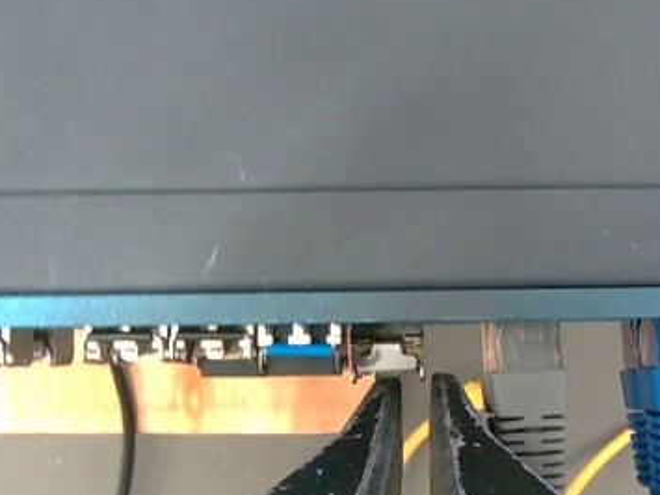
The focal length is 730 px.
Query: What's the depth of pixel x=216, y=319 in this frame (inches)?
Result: Around 4.6 in.
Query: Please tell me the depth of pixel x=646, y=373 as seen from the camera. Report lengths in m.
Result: Around 0.120 m.
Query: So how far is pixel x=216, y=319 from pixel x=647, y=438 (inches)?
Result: Around 3.0 in.
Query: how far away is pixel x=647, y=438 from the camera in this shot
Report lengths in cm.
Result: Around 12.2 cm.
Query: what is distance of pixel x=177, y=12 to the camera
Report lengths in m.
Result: Around 0.123 m.
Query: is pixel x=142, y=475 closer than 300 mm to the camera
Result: Nope.
